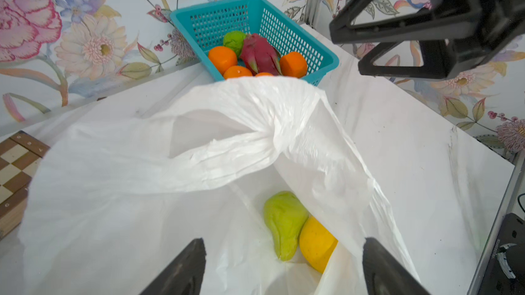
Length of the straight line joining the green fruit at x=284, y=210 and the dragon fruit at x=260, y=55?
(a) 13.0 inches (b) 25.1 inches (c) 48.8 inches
a
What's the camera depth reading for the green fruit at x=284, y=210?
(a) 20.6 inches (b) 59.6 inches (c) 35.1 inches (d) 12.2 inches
d
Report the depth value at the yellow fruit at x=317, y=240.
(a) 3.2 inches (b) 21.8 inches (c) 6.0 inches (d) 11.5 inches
d
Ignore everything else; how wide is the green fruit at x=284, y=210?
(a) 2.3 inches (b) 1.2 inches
a
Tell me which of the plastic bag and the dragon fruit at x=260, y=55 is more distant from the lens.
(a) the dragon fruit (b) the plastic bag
a
